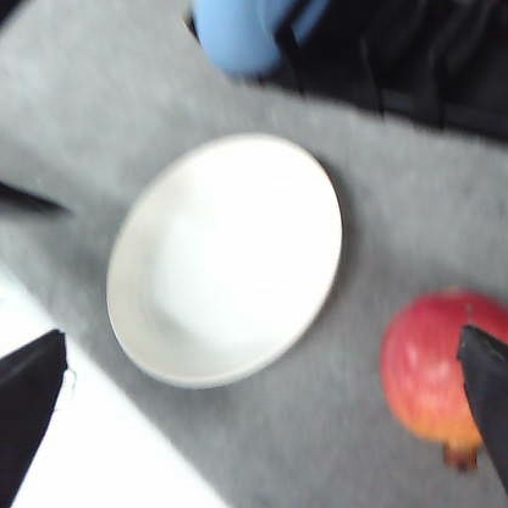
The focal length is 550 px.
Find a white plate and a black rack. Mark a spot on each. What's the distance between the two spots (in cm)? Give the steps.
White plate: pixel (224, 263), depth ~ 43.3 cm
Black rack: pixel (487, 65), depth ~ 40.7 cm
Difference in the image plane ~ 24.5 cm
Depth difference = 43.3 - 40.7 = 2.6 cm
Total distance = sqrt(difference in the image plane**2 + depth difference**2) = sqrt(24.5**2 + 2.6**2) = 24.6 cm
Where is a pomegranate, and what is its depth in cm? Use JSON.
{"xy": [421, 379], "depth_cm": 27.0}
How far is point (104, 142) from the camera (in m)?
0.583
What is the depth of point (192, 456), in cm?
37.5
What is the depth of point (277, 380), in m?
0.372
